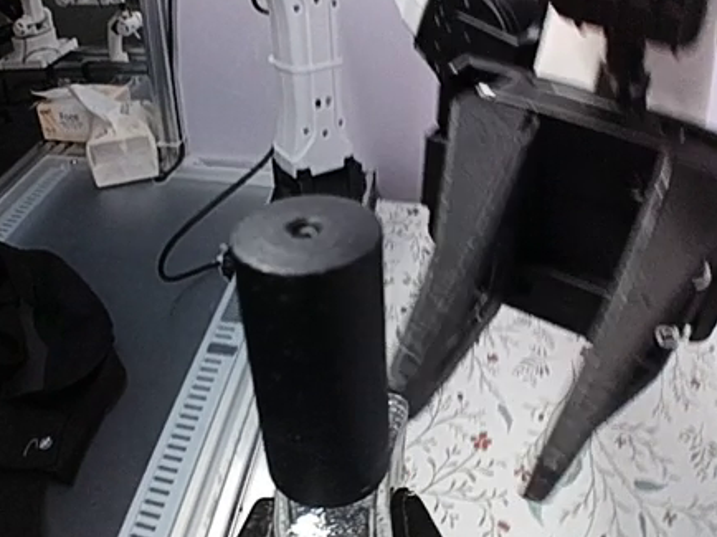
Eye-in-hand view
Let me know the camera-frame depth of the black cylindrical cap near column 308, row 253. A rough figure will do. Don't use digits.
Five centimetres.
